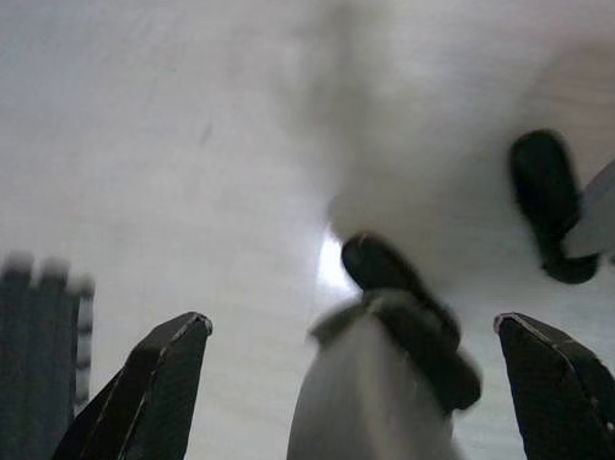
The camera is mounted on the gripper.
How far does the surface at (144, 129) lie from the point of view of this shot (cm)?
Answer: Roughly 64.4 cm.
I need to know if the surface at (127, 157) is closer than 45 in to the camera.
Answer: Yes.
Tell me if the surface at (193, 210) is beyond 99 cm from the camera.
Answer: No.
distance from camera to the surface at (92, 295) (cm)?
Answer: Roughly 68.6 cm.
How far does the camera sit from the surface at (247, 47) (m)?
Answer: Roughly 0.615 m.
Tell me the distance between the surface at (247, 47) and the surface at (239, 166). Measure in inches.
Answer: Roughly 5.6 in.
